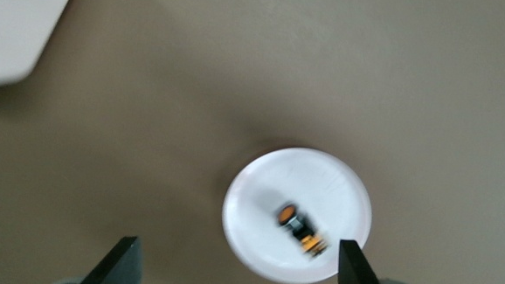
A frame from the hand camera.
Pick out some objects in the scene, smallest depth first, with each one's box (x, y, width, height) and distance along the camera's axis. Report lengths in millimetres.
1. black and orange toy: [277, 204, 51, 53], 414 mm
2. white round plate: [223, 148, 148, 136], 438 mm

